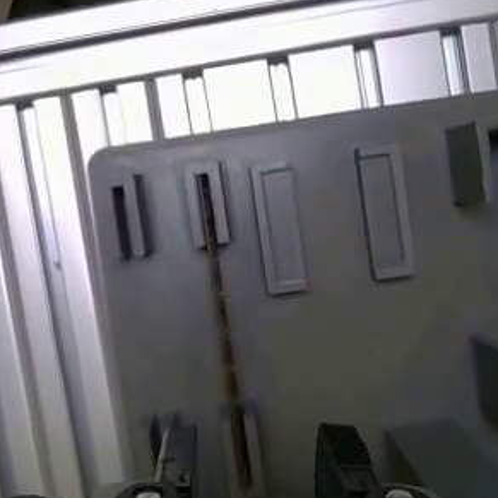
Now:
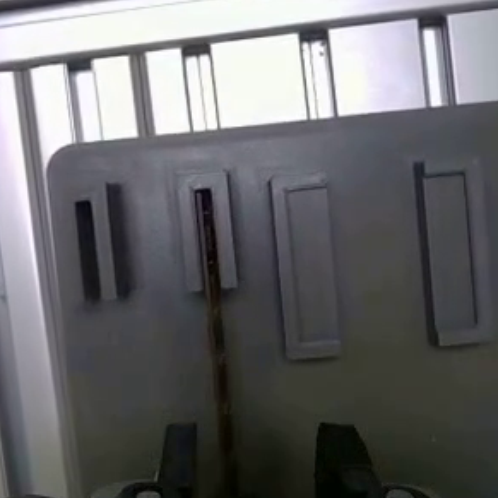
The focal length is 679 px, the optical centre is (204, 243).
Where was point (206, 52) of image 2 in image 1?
[199, 75]
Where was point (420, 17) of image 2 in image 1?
[354, 43]
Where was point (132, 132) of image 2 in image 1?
[148, 137]
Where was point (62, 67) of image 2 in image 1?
[95, 91]
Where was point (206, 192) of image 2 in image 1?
[204, 176]
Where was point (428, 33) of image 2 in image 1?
[361, 54]
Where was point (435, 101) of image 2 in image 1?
[369, 103]
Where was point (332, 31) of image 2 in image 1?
[291, 56]
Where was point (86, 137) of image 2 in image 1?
[115, 142]
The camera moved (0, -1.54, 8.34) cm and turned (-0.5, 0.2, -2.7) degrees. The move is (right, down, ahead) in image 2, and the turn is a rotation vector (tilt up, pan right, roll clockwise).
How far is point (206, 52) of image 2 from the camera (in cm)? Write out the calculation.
Same point in image 1: (199, 75)
Lens distortion: small
Without the rotation = (199, 75) rotated by (0.5, -0.2, 2.7) degrees = (205, 69)
Parallax in y = 69 - 52 = 17 px
Pixels from centre = 69 - 243 = -174 px
Depth = (focal length · move down - pixels from centre · move ahead) / parallax = (679 · (-1.54) - (-174) · 8.34) / 17 = (-1045.66 - (-1451.16)) / 17 = 405.5 / 17 = 23.9 cm
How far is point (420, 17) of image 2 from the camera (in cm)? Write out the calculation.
Same point in image 1: (354, 43)
Lens distortion: small
Without the rotation = (354, 43) rotated by (0.5, -0.2, 2.7) degrees = (361, 44)
Parallax in x = 361 - 420 = -59 px
Pixels from centre = 361 - 204 = 157 px
Depth = (focal length · move right - pixels from centre · move ahead) / parallax = (679 · 0 - 157 · 8.34) / (-59) = (0 - 1309.38) / (-59) = -1309.38 / (-59) = 22.2 cm
